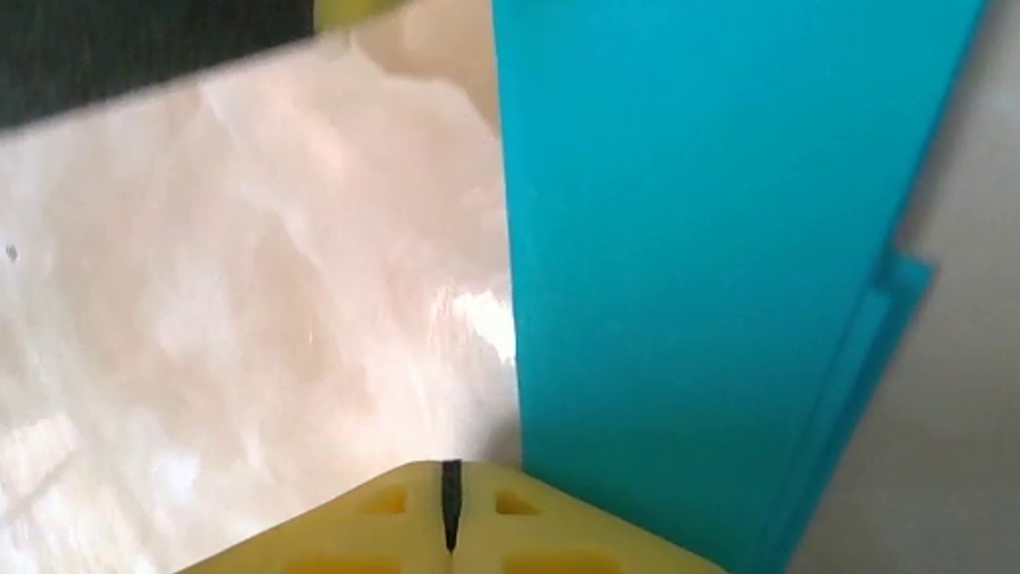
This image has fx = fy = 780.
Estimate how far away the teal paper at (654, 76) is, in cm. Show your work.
Real span: about 4.4 cm
Edge pixels: (497, 29), (918, 156)
Apparent span = sqrt((918 - 497)^2 + (156 - 29)^2) = 440 px
Depth = focal length * real span / apparent span = 780 * 4.4 / 440 = 7.8 cm
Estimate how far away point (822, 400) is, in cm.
7.0
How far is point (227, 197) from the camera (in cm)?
12.2
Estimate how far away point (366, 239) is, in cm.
10.5
